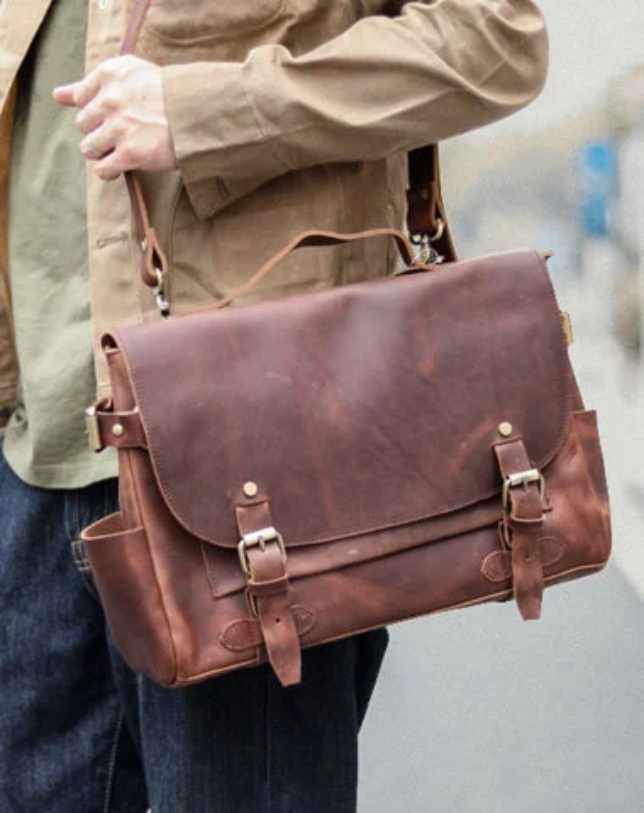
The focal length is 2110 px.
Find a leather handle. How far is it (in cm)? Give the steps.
Position in the image: (322, 241)
Edge pixels: (217, 302), (404, 236)
Size in the image = sqrt((404 - 217)^2 + (302 - 236)^2) = 198 px
Real size ≈ 15.2 cm
Distance = focal length * real size / size in the image = 2110 * 15.2 / 198 = 162.0 cm
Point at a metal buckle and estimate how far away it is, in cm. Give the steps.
Position in the image: (261, 544)
Edge pixels: (239, 559), (280, 534)
Size in the image = sqrt((280 - 239)^2 + (559 - 534)^2) = 48 px
Real size ≈ 3.6 cm
Distance = focal length * real size / size in the image = 2110 * 3.6 / 48 = 158.2 cm
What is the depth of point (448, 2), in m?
1.604
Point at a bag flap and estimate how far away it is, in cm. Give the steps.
Position in the image: (351, 397)
Edge pixels: (148, 441), (565, 356)
Size in the image = sqrt((565 - 148)^2 + (441 - 356)^2) = 426 px
Real size ≈ 32.5 cm
Distance = focal length * real size / size in the image = 2110 * 32.5 / 426 = 161.0 cm
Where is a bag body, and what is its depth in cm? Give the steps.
Position in the image: (343, 464)
Edge pixels: (88, 551), (577, 388)
Size in the image = sqrt((577 - 88)^2 + (551 - 388)^2) = 515 px
Real size ≈ 39.2 cm
Distance = focal length * real size / size in the image = 2110 * 39.2 / 515 = 160.6 cm
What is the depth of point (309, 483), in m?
1.593
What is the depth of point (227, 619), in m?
1.569
